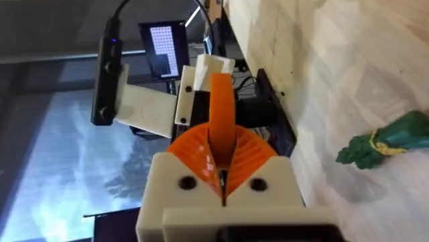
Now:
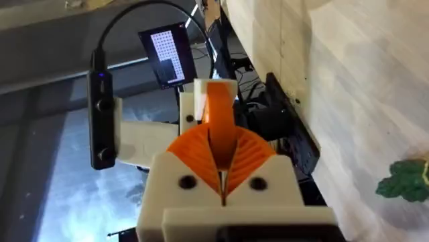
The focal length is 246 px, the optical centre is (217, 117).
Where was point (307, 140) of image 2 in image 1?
[287, 128]
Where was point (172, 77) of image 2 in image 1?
[166, 72]
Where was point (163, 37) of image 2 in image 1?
[163, 32]
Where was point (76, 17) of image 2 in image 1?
[76, 0]
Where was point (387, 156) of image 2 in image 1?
[348, 134]
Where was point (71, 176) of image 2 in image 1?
[50, 158]
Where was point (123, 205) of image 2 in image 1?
[99, 193]
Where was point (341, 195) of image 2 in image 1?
[310, 177]
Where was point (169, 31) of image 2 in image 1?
[169, 27]
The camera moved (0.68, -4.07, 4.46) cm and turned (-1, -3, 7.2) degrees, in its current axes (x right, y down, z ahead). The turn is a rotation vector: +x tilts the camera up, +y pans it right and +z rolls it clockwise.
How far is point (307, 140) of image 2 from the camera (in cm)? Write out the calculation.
Match in image 1: (287, 128)
Lens distortion: small
With the camera's turn undone = (287, 128) rotated by (1, 3, -7.2) degrees = (302, 114)
Parallax in y = 114 - 140 = -26 px
Pixels from centre = 114 - 117 = -3 px
Depth = (focal length * move down - pixels from centre * move ahead) / parallax = (246 * (-4.07) - (-3) * 4.46) / (-26) = (-1001.22 - (-13.38)) / (-26) = -987.84 / (-26) = 38.0 cm
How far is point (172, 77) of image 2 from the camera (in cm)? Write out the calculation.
Match in image 1: (166, 72)
Lens distortion: small
With the camera's turn undone = (166, 72) rotated by (1, 3, -7.2) degrees = (174, 74)
Parallax in y = 74 - 77 = -3 px, too small to triangulate
Estimated depth: about 233.0 cm
